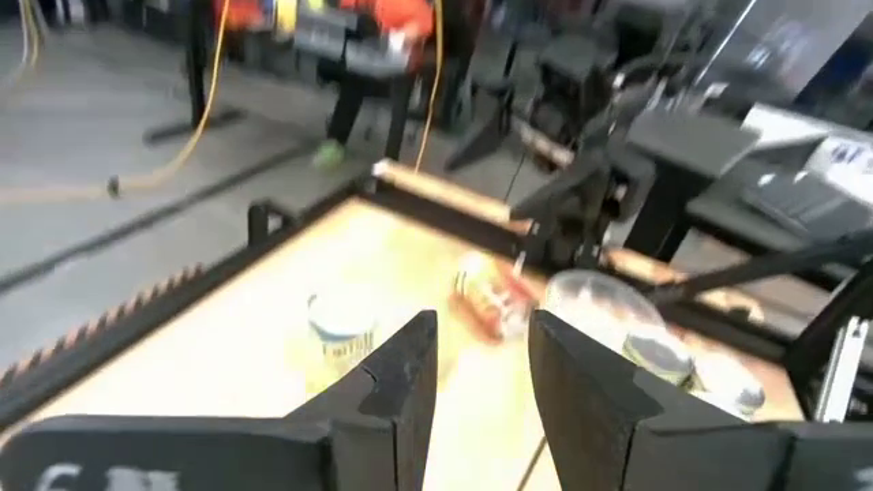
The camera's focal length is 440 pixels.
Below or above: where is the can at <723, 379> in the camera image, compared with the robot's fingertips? below
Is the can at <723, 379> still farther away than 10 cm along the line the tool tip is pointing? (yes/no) yes
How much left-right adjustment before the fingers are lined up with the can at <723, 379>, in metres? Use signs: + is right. +0.270
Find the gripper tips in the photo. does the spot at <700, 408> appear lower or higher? lower
